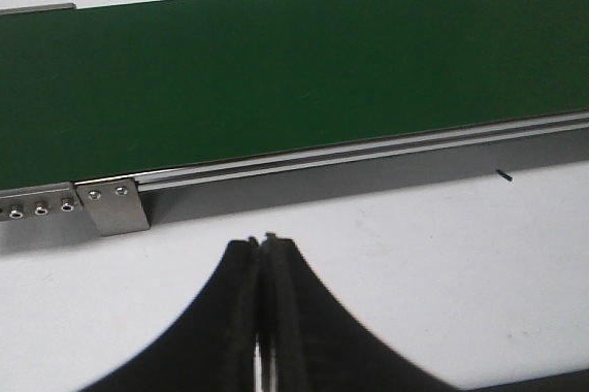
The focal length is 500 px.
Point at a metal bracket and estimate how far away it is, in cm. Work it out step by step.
Location: (112, 204)
Endpoints: (87, 210), (141, 201)
Apparent size = sqrt((141 - 87)^2 + (210 - 201)^2) = 55 px
Real size: about 3.4 cm
Depth = focal length * real size / apparent size = 500 * 3.4 / 55 = 30.9 cm
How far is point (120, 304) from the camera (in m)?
0.332
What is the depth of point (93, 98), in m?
0.333
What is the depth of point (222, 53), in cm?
35.9
